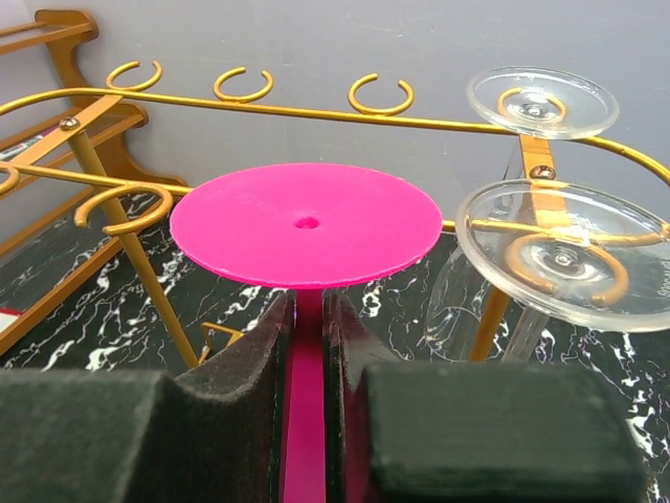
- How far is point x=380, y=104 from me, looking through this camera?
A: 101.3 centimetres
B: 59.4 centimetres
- B
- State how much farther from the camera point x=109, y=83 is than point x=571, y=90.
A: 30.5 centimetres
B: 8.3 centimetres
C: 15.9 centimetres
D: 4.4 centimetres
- D
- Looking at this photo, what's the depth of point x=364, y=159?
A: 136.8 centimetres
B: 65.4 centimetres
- B
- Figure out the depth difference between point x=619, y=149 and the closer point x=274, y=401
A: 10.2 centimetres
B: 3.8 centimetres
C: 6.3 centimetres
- A
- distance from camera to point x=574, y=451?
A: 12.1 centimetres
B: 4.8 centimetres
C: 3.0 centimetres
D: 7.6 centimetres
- C
